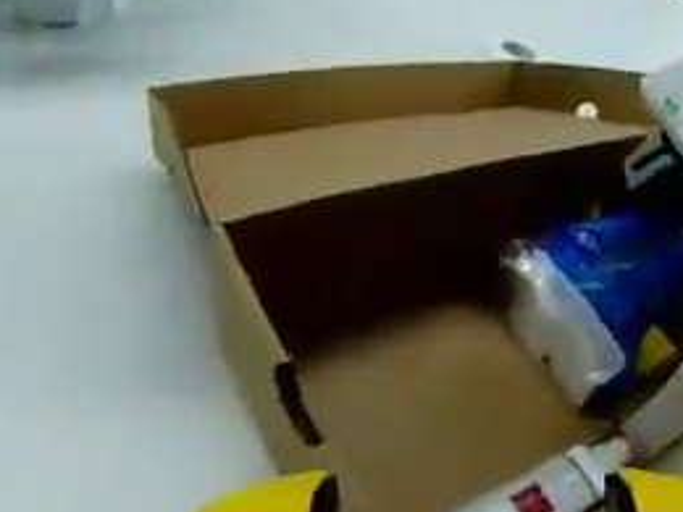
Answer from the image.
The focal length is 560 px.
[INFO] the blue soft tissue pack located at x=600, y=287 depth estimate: 253mm
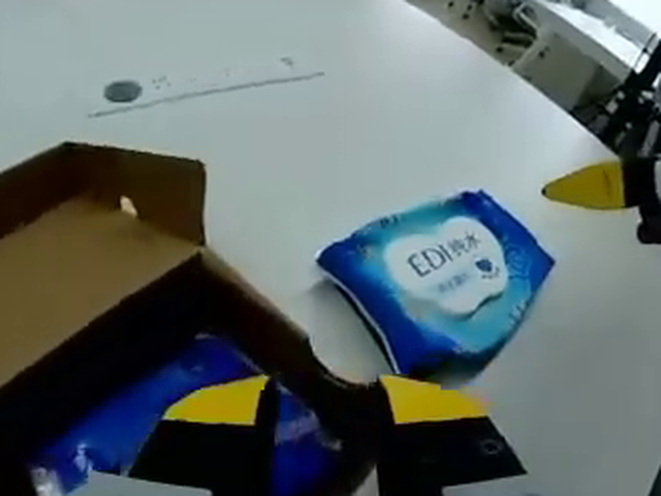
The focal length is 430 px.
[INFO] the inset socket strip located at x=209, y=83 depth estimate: 420mm
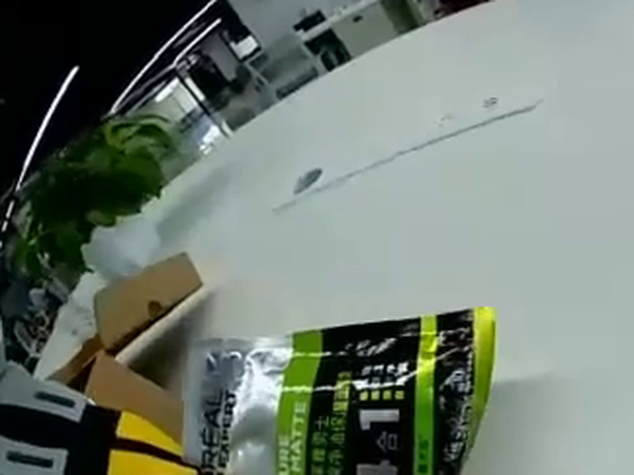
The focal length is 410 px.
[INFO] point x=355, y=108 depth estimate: 591mm
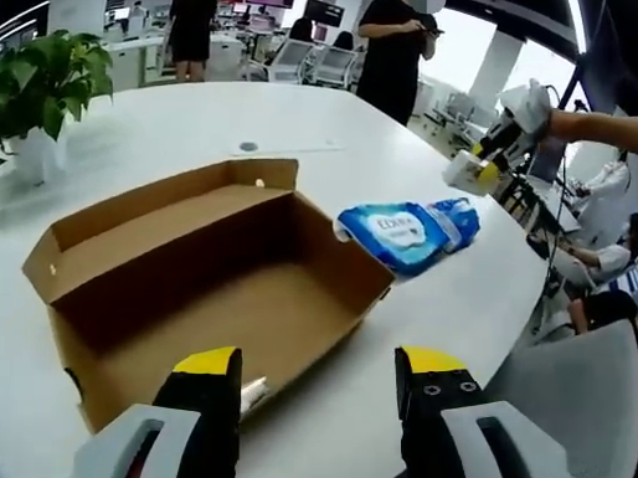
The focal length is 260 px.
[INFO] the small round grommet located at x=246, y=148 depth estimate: 522mm
